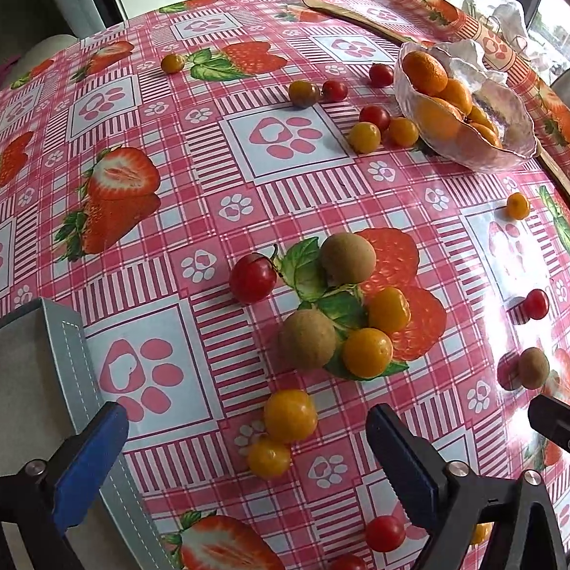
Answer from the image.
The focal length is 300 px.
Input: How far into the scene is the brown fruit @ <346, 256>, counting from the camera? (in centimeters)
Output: 13.1 cm
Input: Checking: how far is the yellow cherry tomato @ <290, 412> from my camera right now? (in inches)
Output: 4.8 in
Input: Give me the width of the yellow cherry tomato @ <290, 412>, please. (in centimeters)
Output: 2.2 cm
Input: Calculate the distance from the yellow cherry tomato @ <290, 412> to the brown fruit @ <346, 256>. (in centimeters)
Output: 7.4 cm
